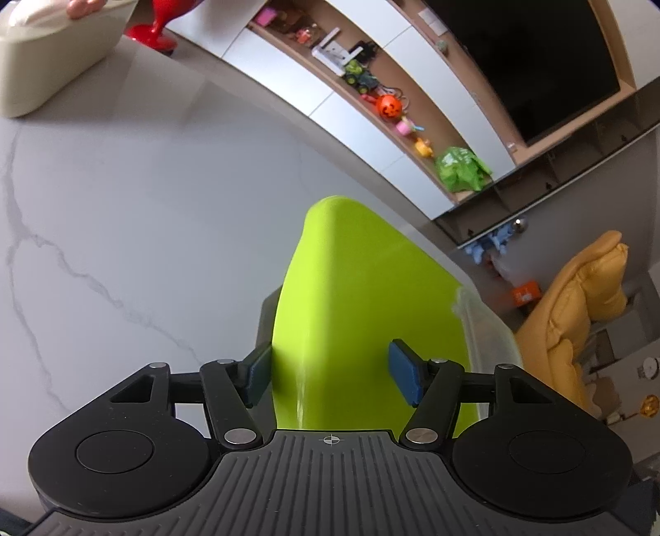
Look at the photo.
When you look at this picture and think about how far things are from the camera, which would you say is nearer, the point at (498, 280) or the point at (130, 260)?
The point at (130, 260)

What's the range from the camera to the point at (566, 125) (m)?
1.48 meters

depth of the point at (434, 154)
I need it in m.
2.05 meters

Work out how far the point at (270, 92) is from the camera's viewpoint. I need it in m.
1.47 meters

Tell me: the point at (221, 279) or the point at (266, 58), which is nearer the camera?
The point at (221, 279)

